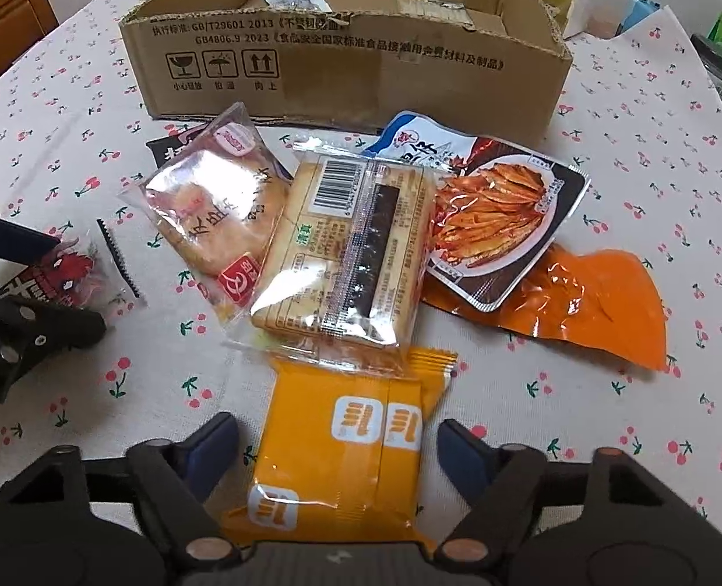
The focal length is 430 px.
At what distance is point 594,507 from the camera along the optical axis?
0.062m

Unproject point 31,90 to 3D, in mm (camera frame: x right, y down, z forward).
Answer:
(-310, -203, 291)

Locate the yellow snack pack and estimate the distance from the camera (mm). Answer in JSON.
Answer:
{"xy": [348, 437], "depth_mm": 131}

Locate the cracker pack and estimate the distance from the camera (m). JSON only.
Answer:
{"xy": [348, 256], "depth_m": 0.157}

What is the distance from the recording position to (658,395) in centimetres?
17.4

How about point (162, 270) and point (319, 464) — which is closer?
point (319, 464)

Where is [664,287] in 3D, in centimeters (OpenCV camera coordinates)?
(17.8, -0.7, 21.0)

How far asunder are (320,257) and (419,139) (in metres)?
0.097

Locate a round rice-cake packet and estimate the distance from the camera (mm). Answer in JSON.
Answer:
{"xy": [219, 216], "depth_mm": 177}

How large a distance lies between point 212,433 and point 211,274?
75 mm

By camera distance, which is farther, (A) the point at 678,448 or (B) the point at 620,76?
(B) the point at 620,76

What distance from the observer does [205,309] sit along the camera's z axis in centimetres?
18.3

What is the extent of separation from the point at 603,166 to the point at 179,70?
0.282m

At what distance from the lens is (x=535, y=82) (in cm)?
19.8

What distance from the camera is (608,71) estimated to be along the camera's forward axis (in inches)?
13.98

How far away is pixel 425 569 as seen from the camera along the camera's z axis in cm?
5.1

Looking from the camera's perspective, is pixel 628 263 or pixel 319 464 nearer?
pixel 319 464

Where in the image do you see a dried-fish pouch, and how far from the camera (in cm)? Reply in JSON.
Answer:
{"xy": [493, 216], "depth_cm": 17.2}

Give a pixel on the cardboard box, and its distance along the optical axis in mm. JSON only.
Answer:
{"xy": [354, 59], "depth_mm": 206}

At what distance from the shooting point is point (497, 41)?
18.3 centimetres

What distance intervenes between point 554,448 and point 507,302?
0.217 ft

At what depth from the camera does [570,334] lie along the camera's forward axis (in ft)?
0.559

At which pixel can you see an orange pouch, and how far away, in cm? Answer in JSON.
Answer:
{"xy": [598, 303], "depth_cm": 17.3}
